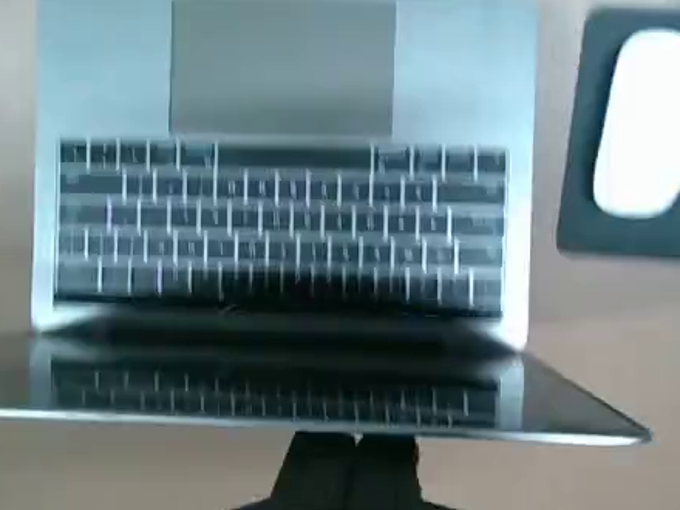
Which of pixel (95,180) and pixel (272,461) is at the greater distance from the camera?
[1] pixel (272,461)
[2] pixel (95,180)
=> 1
Tell me the distance from the viewpoint to pixel (223,161).
[1] 32in
[2] 47in
[3] 15in
[4] 21in
=> 3
Please report the distance between the lens and pixel (93,317).
[1] 15in
[2] 5in
[3] 8in
[4] 2in
=> 1
Please determine how far apart pixel (223,161) and pixel (156,119) are. Give it in inches. Roughly is fine.
=> 2in
Checking: how far is pixel (510,6) from my camera right now?
[1] 20in
[2] 14in
=> 2
